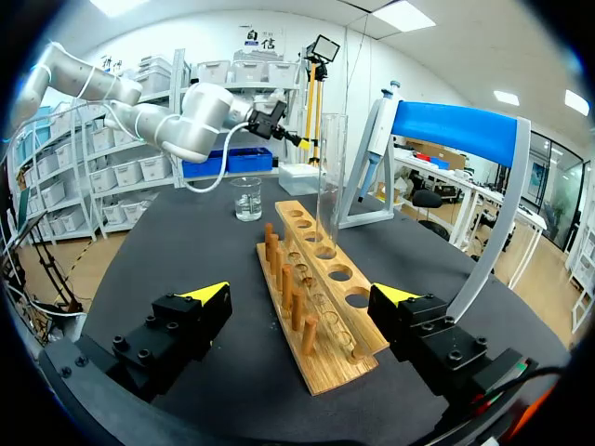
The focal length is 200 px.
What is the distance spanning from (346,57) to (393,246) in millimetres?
2811

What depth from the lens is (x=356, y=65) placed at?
2.083 metres

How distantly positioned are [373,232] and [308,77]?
5.966 feet

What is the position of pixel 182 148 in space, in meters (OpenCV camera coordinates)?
(-0.242, -0.141, 0.329)

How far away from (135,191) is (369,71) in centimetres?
347.0

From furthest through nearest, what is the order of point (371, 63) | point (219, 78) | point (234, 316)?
point (371, 63) → point (219, 78) → point (234, 316)

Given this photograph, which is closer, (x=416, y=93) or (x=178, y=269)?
(x=178, y=269)

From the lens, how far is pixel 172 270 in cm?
25.5

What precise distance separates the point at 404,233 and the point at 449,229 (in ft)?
6.267

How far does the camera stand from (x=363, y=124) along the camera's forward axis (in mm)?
2526

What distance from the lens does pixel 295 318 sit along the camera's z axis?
166 millimetres

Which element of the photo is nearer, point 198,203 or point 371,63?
point 198,203

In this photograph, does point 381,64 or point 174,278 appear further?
point 381,64

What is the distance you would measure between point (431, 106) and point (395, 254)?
10.30 inches

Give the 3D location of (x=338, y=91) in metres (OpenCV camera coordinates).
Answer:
(0.490, -1.658, 2.172)

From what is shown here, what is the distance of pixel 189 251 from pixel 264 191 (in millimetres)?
323

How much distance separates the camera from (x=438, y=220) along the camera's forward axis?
189.8cm

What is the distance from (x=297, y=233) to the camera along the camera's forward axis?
21.5 centimetres

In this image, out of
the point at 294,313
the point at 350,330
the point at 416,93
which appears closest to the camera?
the point at 350,330

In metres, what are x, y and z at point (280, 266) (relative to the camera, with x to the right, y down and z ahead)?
(-0.024, 0.054, 0.212)

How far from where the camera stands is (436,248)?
334mm

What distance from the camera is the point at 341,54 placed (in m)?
1.933

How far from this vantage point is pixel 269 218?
43.2cm
